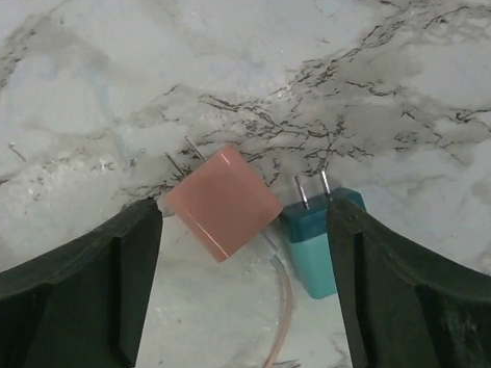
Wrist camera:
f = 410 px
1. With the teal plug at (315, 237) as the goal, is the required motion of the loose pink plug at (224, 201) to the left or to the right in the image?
Right
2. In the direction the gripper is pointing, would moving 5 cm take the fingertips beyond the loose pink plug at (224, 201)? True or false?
True
